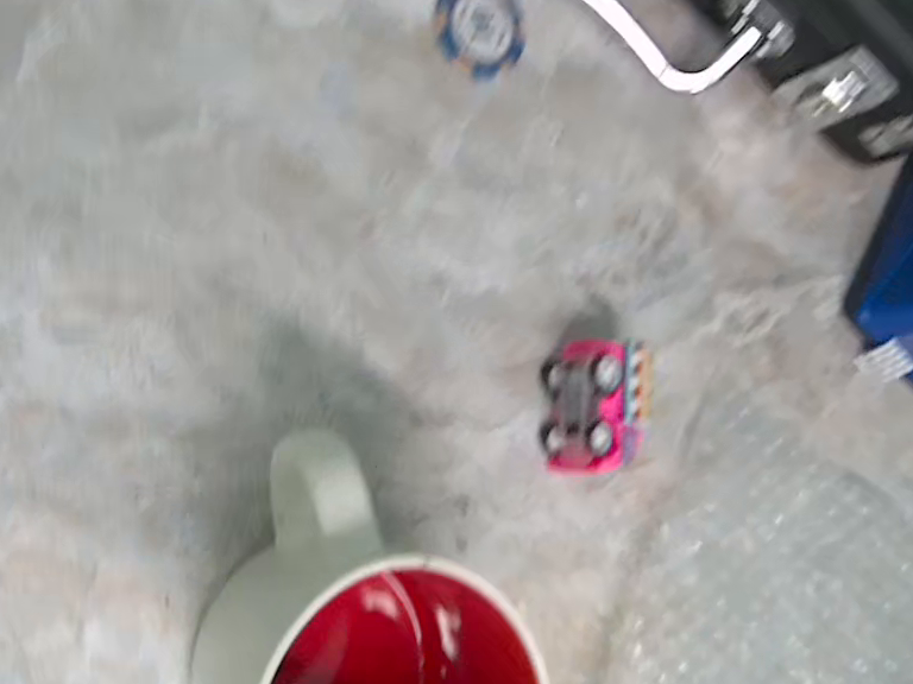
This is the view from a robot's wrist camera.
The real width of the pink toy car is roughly 3 centimeters.
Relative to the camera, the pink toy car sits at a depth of 30 centimeters.
